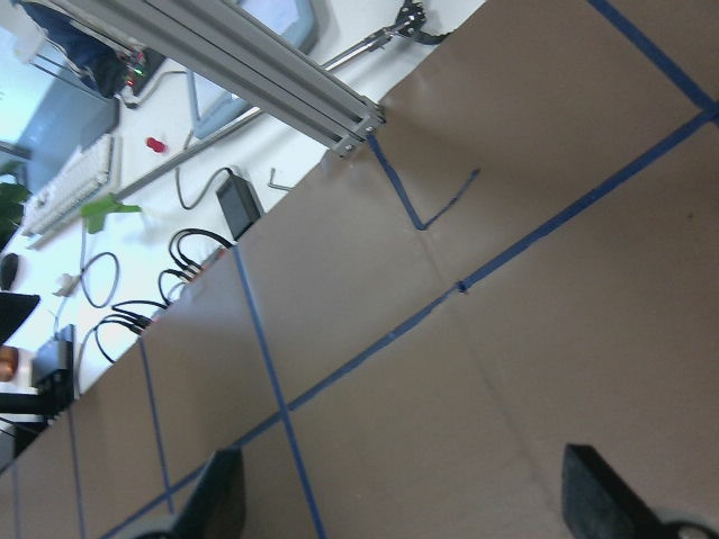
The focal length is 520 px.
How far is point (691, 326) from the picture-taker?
360mm

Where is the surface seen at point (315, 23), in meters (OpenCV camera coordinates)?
(-0.064, -0.361, 0.760)

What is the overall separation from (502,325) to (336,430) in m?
0.208

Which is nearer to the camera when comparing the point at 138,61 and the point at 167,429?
the point at 167,429

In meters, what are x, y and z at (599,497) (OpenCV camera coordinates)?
(0.057, 0.054, 0.122)

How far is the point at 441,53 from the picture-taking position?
53.8 centimetres

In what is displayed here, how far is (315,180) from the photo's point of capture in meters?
0.621

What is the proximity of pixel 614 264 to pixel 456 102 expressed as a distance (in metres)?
0.224

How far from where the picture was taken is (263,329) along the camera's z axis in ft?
2.075

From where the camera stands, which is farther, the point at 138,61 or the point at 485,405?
the point at 138,61

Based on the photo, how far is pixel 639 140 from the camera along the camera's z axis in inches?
15.89

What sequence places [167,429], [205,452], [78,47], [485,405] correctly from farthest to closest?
[78,47], [167,429], [205,452], [485,405]

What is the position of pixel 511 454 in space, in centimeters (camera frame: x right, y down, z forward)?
(12.3, 15.0, 42.1)

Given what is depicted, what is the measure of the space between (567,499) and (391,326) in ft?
1.234

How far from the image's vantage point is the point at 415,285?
0.508 metres

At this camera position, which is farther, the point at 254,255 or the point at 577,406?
the point at 254,255

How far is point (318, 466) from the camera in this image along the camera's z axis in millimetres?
541

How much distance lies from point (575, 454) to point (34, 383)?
1273 mm

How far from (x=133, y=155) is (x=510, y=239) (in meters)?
0.885

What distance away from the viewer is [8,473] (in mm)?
1026

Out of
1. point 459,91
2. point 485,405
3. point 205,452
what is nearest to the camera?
point 485,405

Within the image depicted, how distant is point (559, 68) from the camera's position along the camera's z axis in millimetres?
455

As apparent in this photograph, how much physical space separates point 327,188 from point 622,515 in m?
0.526
